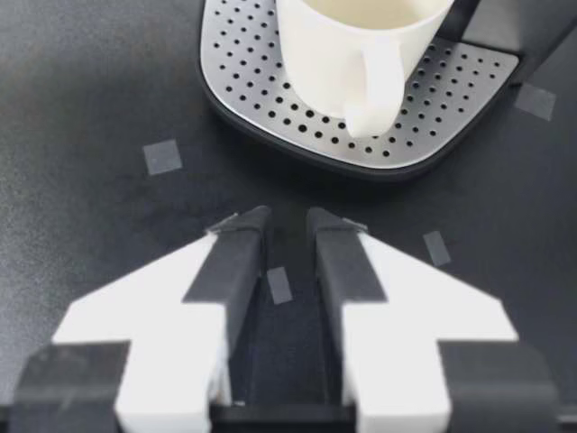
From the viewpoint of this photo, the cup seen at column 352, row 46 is 23.0 centimeters away.
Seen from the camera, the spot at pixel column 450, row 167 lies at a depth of 33.4 centimeters.
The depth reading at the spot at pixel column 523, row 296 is 31.1 centimeters.
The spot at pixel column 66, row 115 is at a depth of 33.7 centimeters.
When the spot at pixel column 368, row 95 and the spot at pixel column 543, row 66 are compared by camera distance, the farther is the spot at pixel column 543, row 66.
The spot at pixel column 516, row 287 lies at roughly 31.2 centimeters from the camera.
